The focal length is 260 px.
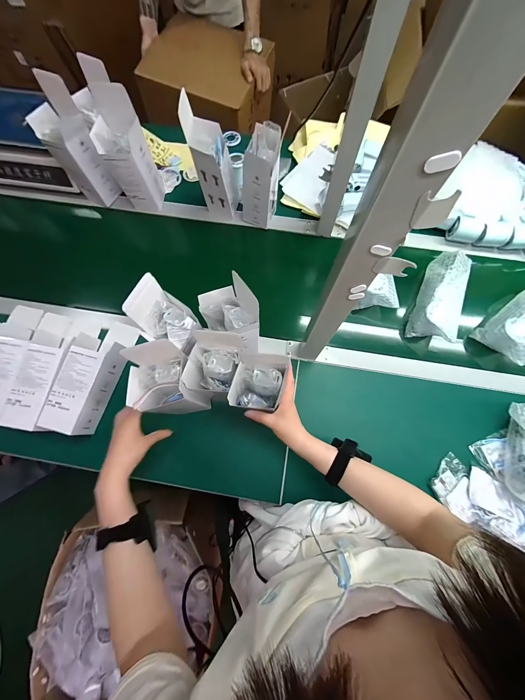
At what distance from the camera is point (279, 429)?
43.1 cm

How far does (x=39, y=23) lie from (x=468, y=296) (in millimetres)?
1826

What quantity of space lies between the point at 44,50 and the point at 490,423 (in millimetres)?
1961

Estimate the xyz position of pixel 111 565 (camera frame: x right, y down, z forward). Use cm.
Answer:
(-18.8, 26.9, 32.4)

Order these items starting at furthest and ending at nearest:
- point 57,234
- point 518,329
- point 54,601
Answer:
point 57,234 → point 54,601 → point 518,329

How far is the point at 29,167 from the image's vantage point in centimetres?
66.3

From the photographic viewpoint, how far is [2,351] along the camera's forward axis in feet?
1.733

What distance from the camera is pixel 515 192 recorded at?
647 mm

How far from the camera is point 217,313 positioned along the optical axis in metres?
0.452

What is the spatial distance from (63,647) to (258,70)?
186.4 cm

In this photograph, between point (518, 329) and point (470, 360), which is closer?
point (518, 329)

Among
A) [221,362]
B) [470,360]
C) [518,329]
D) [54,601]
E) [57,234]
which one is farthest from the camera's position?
[57,234]

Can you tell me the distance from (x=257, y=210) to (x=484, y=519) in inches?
31.09

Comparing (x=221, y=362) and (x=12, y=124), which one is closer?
(x=221, y=362)

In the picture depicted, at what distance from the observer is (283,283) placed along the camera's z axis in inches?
33.85

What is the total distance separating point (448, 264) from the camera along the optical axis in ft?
1.916

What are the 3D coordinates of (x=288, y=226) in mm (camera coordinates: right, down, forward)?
(67, -324, 682)

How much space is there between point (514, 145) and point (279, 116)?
1.047 m

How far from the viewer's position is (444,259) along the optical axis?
23.30 inches

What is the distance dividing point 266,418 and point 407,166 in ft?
1.193

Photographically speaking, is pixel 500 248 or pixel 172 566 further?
pixel 172 566

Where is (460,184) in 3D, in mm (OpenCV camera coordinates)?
(554, -464, 728)

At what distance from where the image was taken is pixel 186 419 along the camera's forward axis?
548 millimetres
